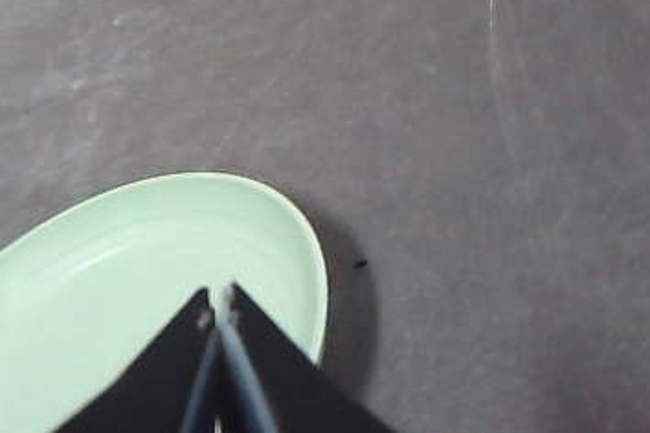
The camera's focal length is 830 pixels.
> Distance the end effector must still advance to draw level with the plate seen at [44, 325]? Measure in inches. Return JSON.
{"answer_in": 7.6}
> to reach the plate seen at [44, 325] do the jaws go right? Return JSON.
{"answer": false}
